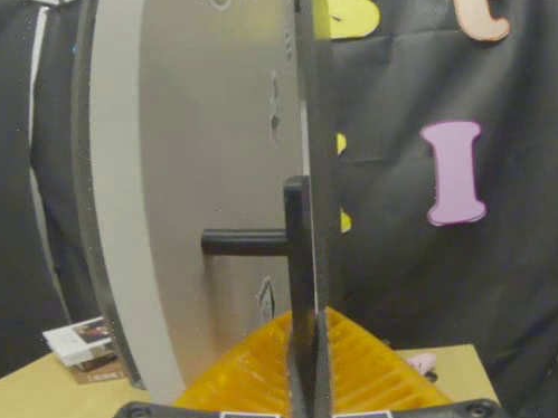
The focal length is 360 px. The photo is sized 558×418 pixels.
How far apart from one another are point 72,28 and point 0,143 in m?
0.536

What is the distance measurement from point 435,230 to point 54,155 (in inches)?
47.60

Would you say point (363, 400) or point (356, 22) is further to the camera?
point (356, 22)

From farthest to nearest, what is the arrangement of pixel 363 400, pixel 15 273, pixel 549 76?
pixel 15 273
pixel 549 76
pixel 363 400

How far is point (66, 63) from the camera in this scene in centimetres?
100.1

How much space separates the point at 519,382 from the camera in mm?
836

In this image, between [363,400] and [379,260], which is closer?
[363,400]

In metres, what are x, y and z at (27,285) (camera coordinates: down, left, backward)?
(0.337, 0.885, -1.006)

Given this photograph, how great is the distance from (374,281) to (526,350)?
0.582m

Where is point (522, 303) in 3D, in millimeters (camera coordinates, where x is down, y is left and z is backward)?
(330, -671, -809)

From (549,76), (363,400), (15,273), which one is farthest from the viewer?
(15,273)

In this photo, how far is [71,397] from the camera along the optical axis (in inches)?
24.96

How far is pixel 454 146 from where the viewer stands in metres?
0.791

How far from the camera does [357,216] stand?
88.4 centimetres

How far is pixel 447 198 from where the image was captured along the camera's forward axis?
2.691 feet

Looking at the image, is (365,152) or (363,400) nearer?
(363,400)

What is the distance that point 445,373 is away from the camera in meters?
0.676

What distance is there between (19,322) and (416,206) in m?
1.353

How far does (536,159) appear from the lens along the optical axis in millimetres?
735

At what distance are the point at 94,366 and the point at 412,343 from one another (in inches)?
33.52

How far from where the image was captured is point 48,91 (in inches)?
40.20

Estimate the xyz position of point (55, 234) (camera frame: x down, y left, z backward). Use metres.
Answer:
(0.125, 0.790, -1.092)

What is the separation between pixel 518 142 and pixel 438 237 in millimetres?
350
